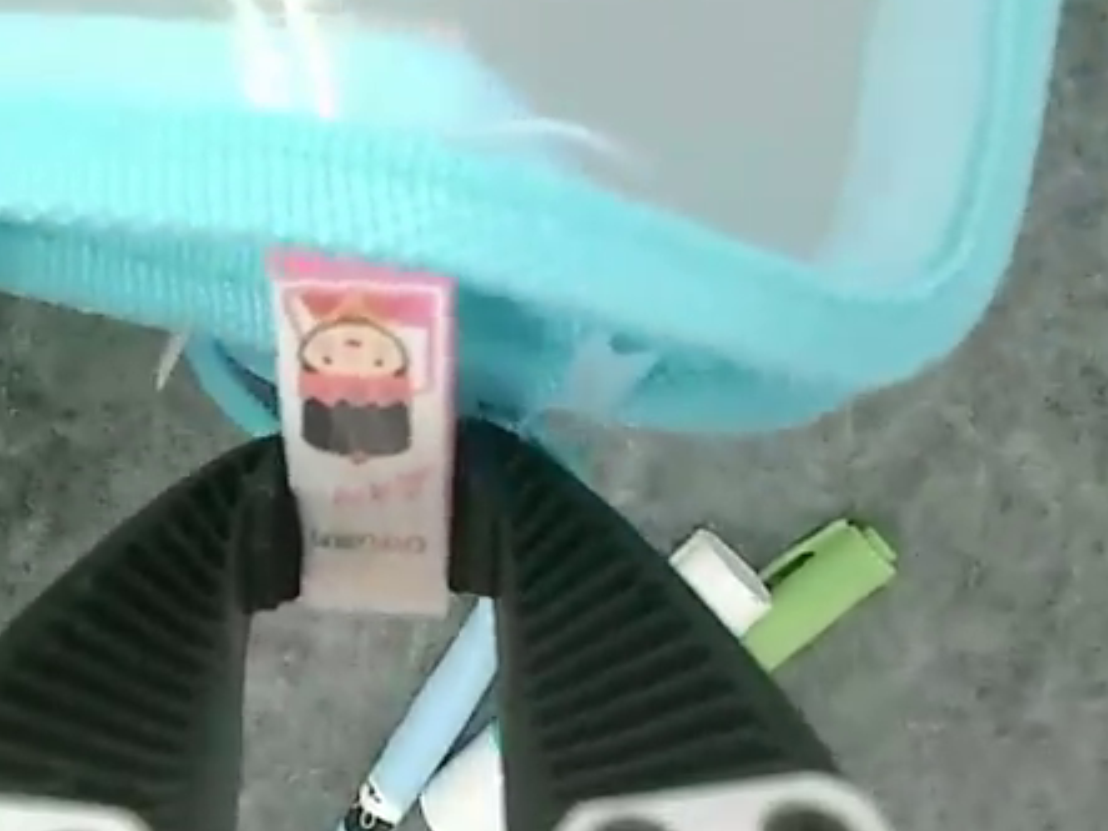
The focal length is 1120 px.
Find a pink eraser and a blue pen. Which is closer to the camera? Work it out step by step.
Pink eraser: pixel (365, 390), depth ≈ 11.6 cm
Blue pen: pixel (432, 702), depth ≈ 22.6 cm
Compare the depths: 11.6 < 22.6
Answer: pink eraser
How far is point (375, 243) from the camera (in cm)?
9.7
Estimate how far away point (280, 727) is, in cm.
23.6
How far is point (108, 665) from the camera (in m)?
0.091
